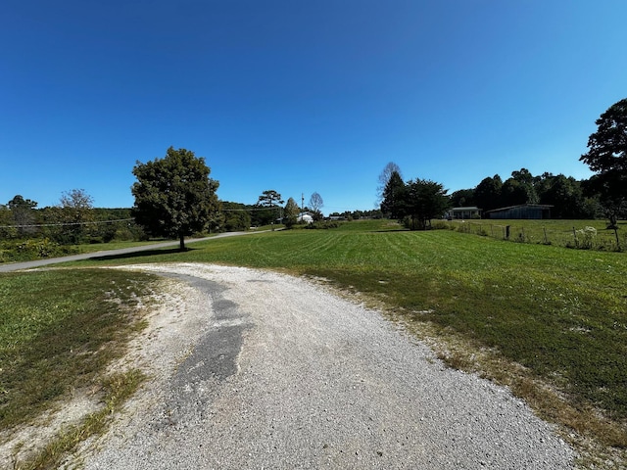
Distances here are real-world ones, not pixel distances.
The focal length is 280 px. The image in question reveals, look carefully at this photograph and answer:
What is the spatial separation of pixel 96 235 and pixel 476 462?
55.8 metres

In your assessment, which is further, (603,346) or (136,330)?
(136,330)

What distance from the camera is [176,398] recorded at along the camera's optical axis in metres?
3.18

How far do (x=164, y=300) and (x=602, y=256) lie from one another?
17.1m

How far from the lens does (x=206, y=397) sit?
316 cm

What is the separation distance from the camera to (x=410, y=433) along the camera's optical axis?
2.52 metres

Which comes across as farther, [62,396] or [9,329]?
[9,329]

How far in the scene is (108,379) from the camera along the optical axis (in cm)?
363

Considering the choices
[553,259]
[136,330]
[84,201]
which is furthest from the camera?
[84,201]

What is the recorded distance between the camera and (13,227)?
36656 millimetres

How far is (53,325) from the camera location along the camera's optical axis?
18.4ft

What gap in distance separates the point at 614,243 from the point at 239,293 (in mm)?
19531

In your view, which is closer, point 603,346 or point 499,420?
point 499,420

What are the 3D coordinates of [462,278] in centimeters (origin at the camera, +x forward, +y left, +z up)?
(847, -459, -134)

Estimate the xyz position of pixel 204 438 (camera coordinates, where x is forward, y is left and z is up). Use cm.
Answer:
(253, 100, -187)

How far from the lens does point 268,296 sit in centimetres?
767

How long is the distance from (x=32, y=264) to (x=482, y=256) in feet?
94.3

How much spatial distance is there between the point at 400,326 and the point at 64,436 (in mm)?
4712

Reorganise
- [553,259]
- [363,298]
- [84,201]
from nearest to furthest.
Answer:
[363,298], [553,259], [84,201]

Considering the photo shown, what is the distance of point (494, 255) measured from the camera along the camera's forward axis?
12.8m

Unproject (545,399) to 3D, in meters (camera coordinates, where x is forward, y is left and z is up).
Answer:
(2.91, -2.44, -1.73)

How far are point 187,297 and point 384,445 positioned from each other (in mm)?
6872

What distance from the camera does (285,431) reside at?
259 cm
